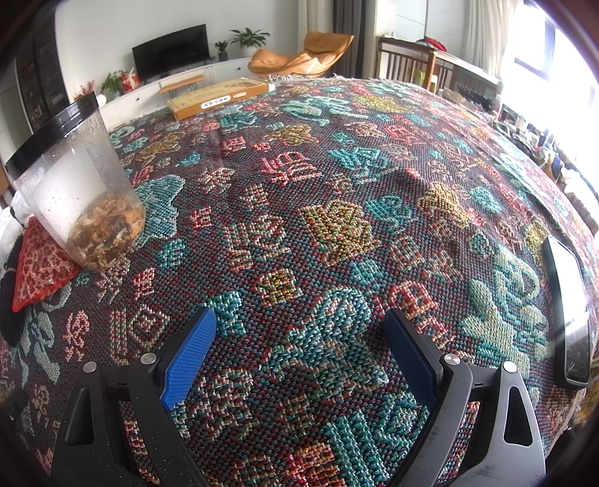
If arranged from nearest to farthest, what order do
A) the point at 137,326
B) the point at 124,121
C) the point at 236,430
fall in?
the point at 236,430
the point at 137,326
the point at 124,121

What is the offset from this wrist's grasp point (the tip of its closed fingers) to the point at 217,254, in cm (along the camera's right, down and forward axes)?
(-5.1, -3.3, 1.1)

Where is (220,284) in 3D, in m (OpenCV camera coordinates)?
(-0.044, 0.021, 0.127)

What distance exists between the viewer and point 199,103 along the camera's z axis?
12.10 inches

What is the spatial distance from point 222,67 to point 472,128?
8.394ft

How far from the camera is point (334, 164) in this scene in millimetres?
194

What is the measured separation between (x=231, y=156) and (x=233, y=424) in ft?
0.721

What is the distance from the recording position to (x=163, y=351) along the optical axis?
7.2 centimetres

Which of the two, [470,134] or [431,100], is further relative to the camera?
[431,100]

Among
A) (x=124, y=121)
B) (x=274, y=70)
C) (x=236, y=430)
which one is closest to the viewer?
(x=236, y=430)

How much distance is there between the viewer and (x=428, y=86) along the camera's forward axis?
4.461 feet

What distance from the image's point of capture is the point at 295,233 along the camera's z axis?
0.487ft

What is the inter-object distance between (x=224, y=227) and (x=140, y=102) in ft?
9.196

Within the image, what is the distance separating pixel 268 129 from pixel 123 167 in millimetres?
199

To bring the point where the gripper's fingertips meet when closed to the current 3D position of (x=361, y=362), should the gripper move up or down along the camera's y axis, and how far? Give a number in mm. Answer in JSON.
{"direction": "down", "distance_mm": 18}

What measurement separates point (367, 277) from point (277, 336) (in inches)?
2.36

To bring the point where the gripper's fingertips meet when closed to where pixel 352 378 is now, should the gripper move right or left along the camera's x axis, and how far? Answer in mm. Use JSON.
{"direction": "right", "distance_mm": 25}

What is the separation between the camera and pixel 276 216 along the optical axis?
0.158 metres

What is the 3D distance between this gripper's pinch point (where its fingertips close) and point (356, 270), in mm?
41

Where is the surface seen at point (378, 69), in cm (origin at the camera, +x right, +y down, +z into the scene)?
(81.4, -176.3, 167.8)

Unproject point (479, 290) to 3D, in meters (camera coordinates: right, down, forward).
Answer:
(0.120, 0.028, 0.114)

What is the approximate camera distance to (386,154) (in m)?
0.209

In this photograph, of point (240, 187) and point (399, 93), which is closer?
point (240, 187)

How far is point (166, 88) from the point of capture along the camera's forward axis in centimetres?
166.2

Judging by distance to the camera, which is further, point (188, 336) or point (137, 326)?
point (137, 326)

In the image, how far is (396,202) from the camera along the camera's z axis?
16.4 cm

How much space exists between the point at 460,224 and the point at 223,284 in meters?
0.173
